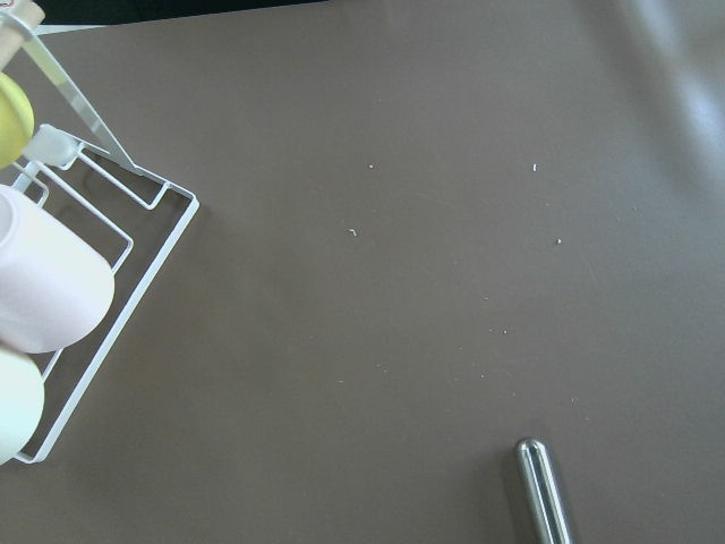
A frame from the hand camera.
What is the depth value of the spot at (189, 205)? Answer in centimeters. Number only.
42.6
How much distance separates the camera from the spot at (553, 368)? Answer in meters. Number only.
0.423
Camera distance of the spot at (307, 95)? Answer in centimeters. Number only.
47.0
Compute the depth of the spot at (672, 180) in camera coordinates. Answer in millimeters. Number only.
478
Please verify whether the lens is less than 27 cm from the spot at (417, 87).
no
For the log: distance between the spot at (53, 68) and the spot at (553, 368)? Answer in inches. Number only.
16.0
